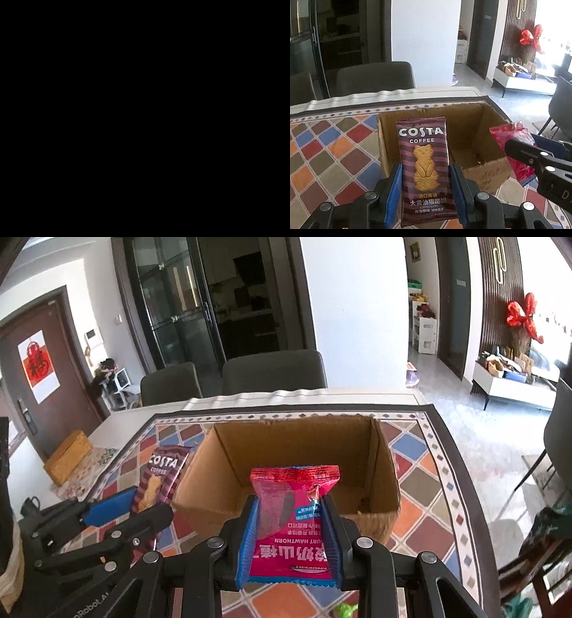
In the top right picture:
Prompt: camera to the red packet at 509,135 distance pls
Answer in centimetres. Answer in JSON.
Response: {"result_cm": 15.0}

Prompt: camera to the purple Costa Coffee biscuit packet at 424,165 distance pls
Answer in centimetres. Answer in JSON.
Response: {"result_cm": 11.5}

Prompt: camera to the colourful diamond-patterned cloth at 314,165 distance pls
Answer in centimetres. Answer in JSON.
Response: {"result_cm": 31.6}

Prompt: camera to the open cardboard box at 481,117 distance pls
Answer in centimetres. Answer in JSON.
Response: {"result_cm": 34.6}

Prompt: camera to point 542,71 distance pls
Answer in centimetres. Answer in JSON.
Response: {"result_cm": 251.8}

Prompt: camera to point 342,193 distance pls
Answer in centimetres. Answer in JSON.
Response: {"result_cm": 27.3}

